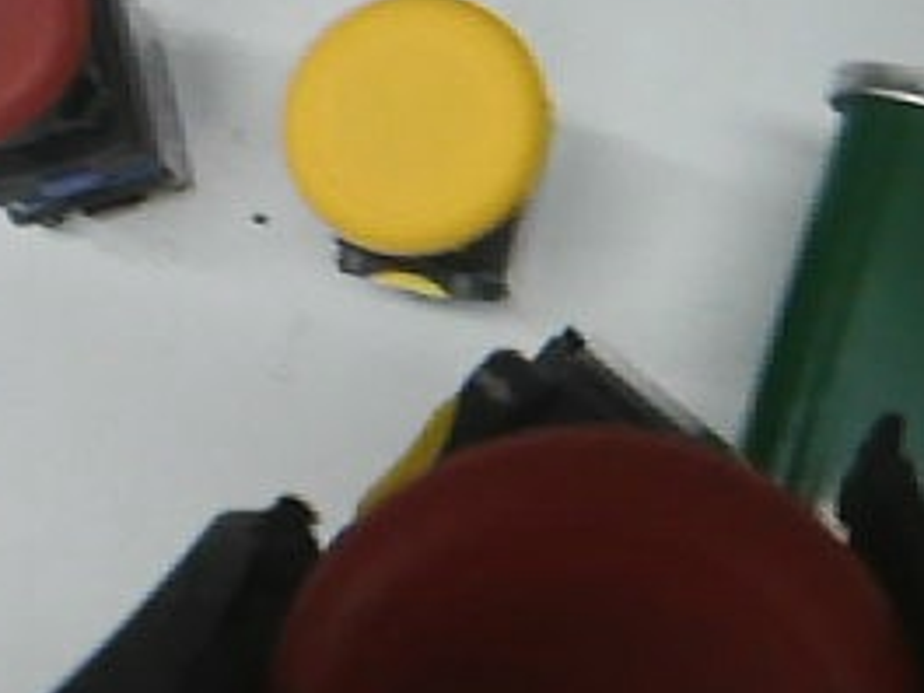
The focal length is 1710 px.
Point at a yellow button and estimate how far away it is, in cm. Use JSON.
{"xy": [414, 99], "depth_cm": 24.3}
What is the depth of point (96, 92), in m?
0.270
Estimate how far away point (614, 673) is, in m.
0.098
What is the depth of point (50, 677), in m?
0.307
